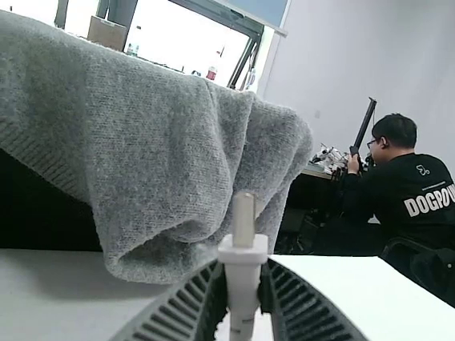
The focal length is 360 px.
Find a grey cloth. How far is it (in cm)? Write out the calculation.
Location: (154, 144)
Edge pixels: (101, 244), (160, 66)
Size in pixels = √((160 − 101)² + (244 − 66)²) = 188 px
Real size ≈ 17.9 cm
Distance = focal length × real size / size in pixels = 360 × 17.9 / 188 = 34.3 cm
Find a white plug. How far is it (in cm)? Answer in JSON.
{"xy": [243, 250], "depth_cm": 12.2}
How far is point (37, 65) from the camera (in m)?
0.329
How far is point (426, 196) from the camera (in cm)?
140.5
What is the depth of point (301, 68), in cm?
251.7
